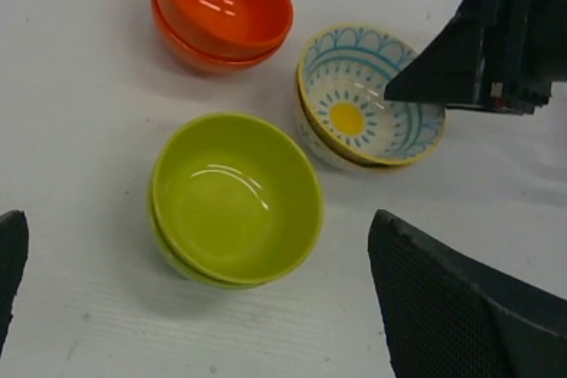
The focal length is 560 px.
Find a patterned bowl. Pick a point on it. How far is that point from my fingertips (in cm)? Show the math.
Where the fingertips would meet: pixel (191, 250), depth ≈ 14.8 cm
Patterned bowl: pixel (346, 65), depth ≈ 46.7 cm
Forward = object depth - fingertip depth = 46.7 - 14.8 = 31.9 cm
Right of the fingertips ≈ 11.1 cm
Down from the fingertips ≈ -10.1 cm
Straight-line distance = √(forward² + right² + down²) = √(31.9² + 11.1² + (-10.1)²) = 35.3 cm
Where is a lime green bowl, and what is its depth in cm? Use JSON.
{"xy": [237, 196], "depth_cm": 40.0}
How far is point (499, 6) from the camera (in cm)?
36.8
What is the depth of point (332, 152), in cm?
42.8
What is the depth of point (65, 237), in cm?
38.5
